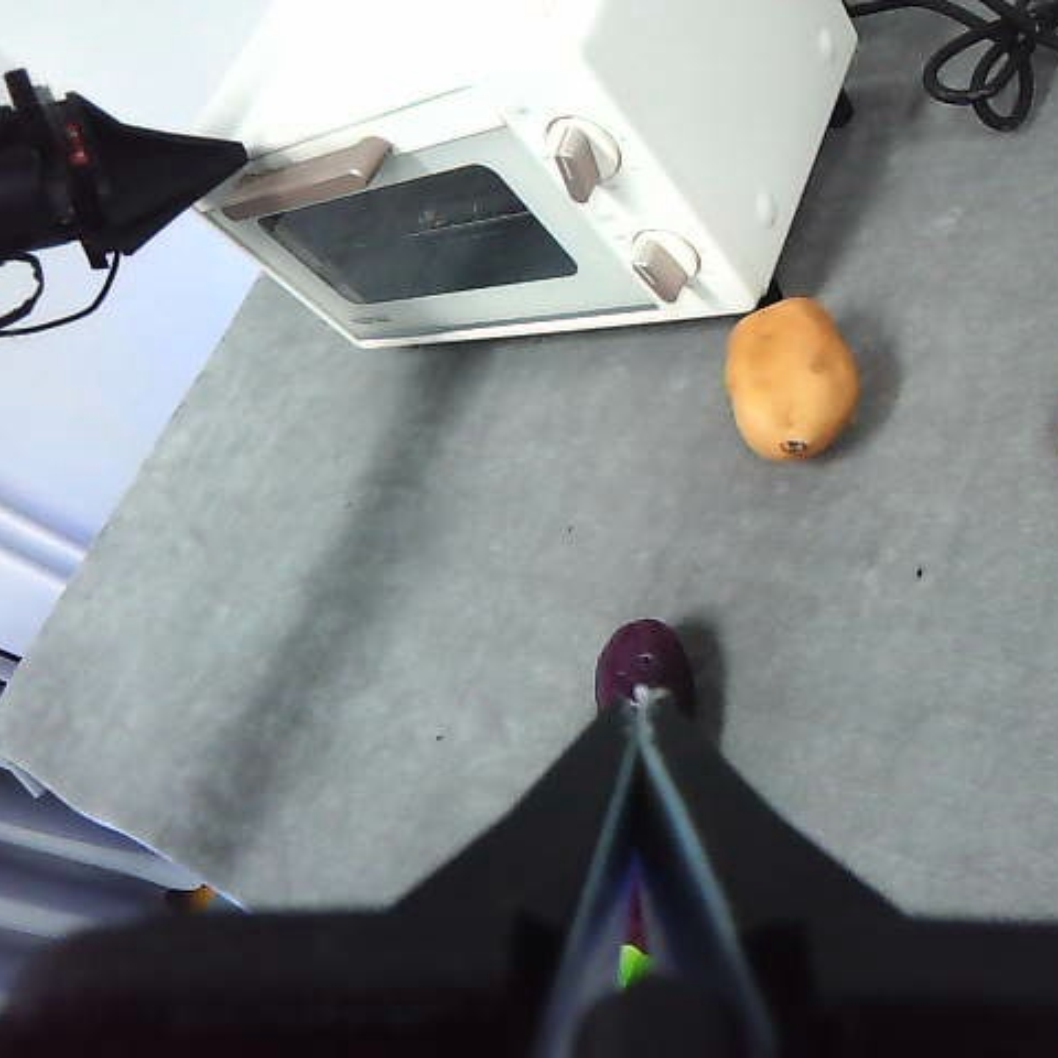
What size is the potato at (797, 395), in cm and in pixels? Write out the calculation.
True span ≈ 7.7 cm
Endpoints: (768, 308), (816, 452)
Span in the image = √((816 - 768)² + (452 - 308)²) = 152 px
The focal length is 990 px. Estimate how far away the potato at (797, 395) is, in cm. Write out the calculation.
Distance from the camera = focal length × true span / span in the image = 990 × 7.7 / 152 = 50.2 cm
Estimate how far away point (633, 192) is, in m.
0.480
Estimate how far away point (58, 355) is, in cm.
142.5
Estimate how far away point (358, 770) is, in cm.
57.2
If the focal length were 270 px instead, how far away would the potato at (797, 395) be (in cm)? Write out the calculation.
Distance from the camera = focal length × true span / span in the image = 270 × 7.7 / 152 = 13.7 cm
